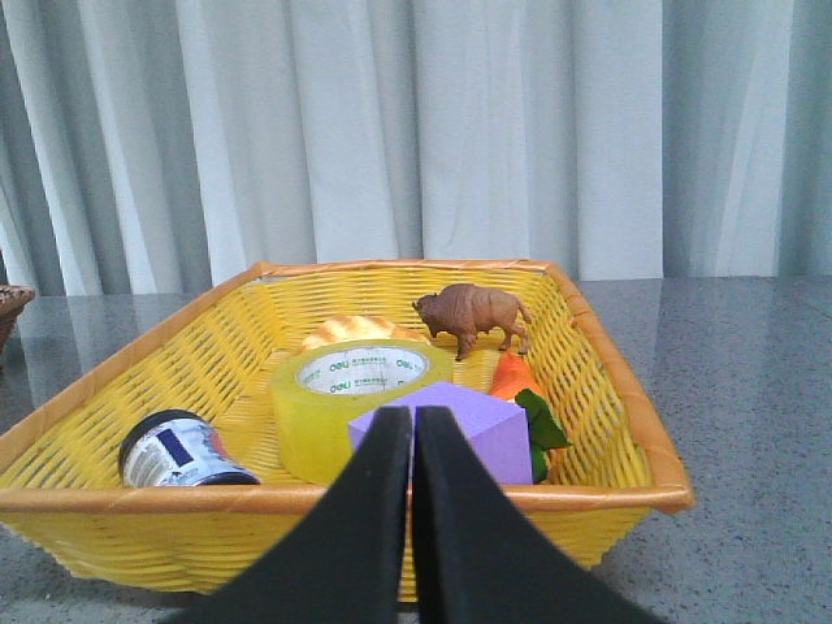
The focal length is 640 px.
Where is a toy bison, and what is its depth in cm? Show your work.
Pixel: (463, 311)
Endpoints: (426, 325), (528, 314)
Span in the image = √((528 - 426)² + (325 - 314)²) = 103 px
Real span ≈ 8.3 cm
Distance = focal length · real span / span in the image = 640 · 8.3 / 103 = 51.6 cm
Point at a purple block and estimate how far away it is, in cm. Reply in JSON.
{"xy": [492, 423], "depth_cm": 28.2}
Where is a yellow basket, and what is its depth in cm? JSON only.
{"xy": [206, 363], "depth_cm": 44.8}
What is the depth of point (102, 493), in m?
0.231
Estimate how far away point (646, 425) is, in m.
0.274
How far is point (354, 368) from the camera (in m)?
0.429
